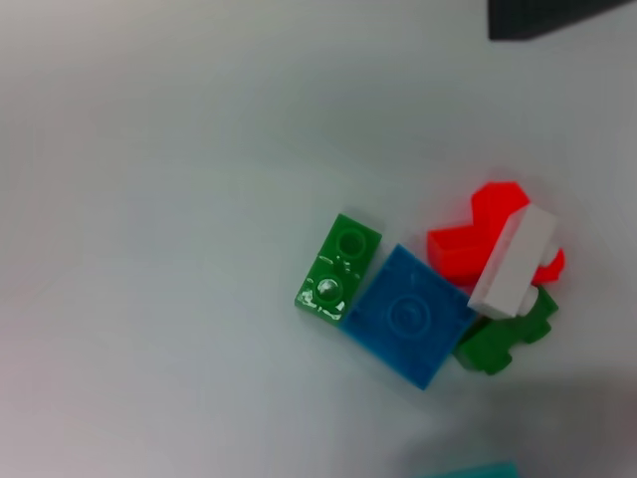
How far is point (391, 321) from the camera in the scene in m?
0.19

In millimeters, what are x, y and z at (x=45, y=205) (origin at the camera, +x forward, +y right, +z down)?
(195, -90, -12)

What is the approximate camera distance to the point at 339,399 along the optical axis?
0.625ft

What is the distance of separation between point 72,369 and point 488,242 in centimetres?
13.5

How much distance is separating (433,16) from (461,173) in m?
0.06

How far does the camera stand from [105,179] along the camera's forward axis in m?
0.20

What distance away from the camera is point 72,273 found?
193 millimetres

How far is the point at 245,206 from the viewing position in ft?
0.65

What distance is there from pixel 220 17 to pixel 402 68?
6.4 centimetres

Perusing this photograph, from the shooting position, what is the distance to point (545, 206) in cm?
20.2

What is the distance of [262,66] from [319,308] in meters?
0.08

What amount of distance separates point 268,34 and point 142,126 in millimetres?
53

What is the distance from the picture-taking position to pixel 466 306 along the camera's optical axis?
0.613 feet

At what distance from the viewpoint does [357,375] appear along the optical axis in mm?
192

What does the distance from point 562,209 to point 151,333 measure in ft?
0.46

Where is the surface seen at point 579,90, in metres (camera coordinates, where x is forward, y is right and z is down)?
(0.208, 0.087, -0.052)

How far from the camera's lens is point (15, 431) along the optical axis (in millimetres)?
186

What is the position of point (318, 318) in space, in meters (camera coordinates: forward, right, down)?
(0.194, -0.002, 0.025)
